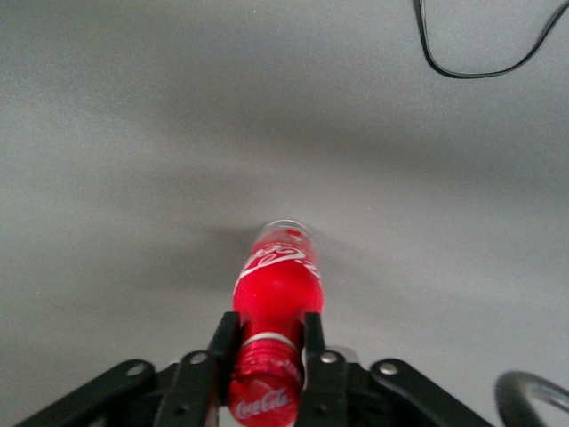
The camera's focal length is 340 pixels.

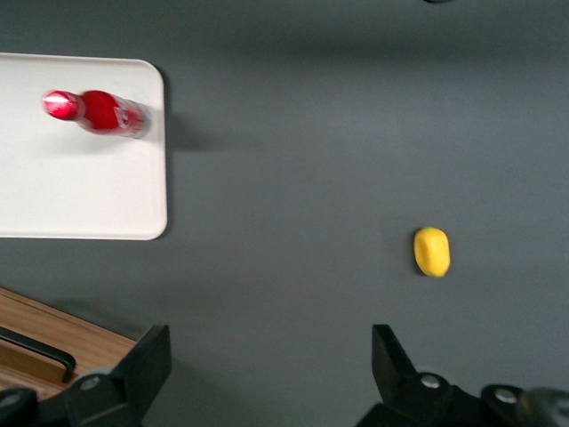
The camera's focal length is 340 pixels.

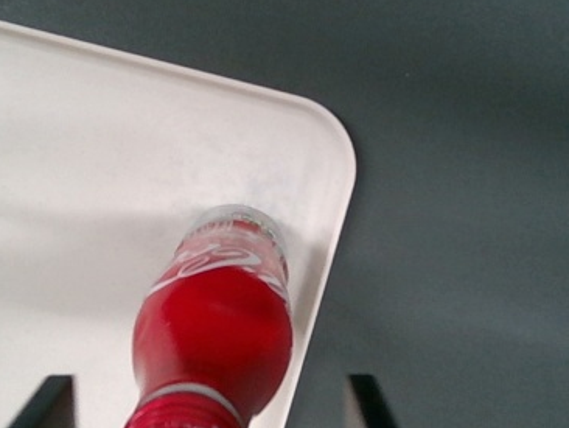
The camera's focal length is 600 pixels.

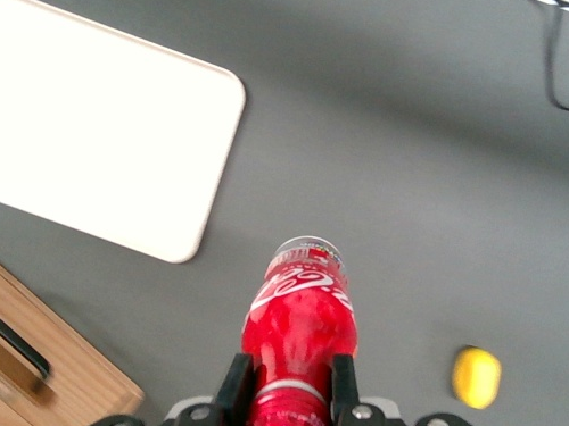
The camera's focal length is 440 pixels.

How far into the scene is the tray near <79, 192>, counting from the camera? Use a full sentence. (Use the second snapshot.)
Looking through the camera, the tray near <79, 192> is about 20.6 inches away.
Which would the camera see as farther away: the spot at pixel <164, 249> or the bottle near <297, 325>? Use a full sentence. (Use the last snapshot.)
Comparing the spot at pixel <164, 249> with the bottle near <297, 325>, the object at greater depth is the spot at pixel <164, 249>.
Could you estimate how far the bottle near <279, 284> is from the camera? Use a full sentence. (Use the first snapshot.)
The image puts the bottle near <279, 284> at a depth of 6.2 inches.
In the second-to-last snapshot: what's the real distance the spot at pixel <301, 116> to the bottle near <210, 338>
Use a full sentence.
Measured in 3D, the distance from the spot at pixel <301, 116> to the bottle near <210, 338> is 6.0 inches.
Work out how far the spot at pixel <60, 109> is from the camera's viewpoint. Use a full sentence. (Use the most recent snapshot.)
The camera is separated from the spot at pixel <60, 109> by 23.8 inches.
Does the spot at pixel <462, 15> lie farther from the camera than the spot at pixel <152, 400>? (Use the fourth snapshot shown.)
no
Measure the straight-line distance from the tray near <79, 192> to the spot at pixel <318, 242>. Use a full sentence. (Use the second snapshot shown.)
The tray near <79, 192> and the spot at pixel <318, 242> sit about 15.0 inches from each other.
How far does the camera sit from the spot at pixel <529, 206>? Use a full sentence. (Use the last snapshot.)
The z-distance from the camera to the spot at pixel <529, 206> is 22.4 inches.
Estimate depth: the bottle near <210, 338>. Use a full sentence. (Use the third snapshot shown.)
The bottle near <210, 338> lies at roughly 6.3 inches from the camera.
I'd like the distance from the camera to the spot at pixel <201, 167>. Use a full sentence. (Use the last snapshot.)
The range from the camera to the spot at pixel <201, 167> is 23.6 inches.
